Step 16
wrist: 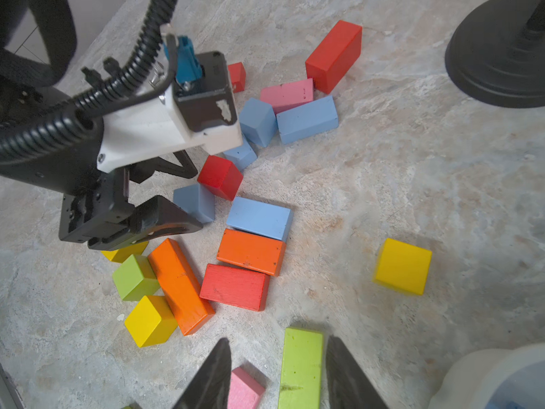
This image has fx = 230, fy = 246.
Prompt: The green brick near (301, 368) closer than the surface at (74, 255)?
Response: yes

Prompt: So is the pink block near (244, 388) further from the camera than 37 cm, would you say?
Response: no

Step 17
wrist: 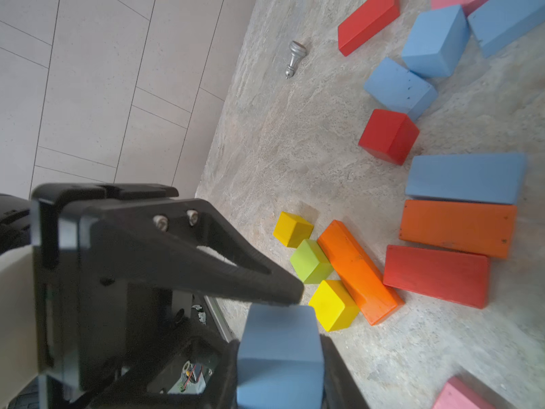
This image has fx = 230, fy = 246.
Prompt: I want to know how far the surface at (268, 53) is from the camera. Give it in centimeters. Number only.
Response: 43.1

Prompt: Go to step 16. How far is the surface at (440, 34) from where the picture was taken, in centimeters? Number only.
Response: 25.2

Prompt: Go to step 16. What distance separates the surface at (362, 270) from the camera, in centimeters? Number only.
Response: 19.2

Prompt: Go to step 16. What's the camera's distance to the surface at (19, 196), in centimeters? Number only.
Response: 38.4

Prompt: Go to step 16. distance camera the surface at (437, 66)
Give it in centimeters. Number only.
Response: 23.9

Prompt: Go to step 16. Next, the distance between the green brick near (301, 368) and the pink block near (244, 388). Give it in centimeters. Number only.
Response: 4.8

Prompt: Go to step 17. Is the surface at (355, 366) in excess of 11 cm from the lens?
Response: yes

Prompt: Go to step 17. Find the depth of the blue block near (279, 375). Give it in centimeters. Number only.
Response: 7.2

